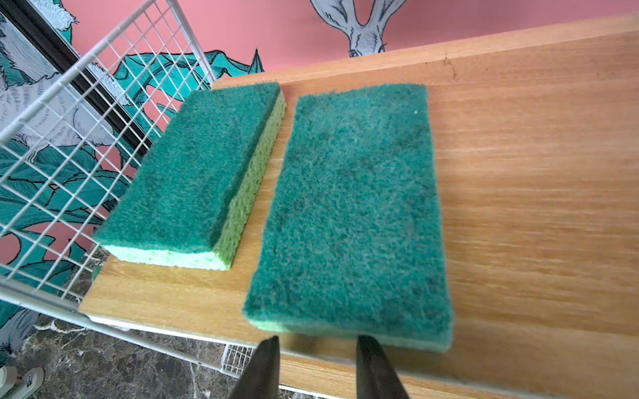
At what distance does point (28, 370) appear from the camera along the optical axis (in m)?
0.408

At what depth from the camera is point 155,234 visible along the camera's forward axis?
0.129m

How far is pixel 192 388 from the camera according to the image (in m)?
0.346

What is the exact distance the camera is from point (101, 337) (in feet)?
1.352

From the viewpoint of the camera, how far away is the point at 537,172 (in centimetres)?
12.2

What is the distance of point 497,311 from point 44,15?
2.302ft

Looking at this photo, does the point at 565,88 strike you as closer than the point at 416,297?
No

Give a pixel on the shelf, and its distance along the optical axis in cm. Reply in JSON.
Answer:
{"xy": [567, 194], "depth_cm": 11.3}

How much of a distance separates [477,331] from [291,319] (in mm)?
63

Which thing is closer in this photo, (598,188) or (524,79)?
(598,188)

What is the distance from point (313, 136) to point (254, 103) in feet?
0.181

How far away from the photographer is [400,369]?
95 mm

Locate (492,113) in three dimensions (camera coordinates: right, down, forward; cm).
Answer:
(9.0, -4.2, 14.6)

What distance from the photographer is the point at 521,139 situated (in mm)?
133

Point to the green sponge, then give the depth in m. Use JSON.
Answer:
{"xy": [351, 212], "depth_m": 0.110}

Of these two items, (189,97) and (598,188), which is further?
(189,97)

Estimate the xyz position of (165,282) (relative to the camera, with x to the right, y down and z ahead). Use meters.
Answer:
(-0.077, 0.039, 0.139)

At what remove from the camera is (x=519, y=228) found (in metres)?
0.111

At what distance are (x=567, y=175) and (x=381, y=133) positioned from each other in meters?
0.078
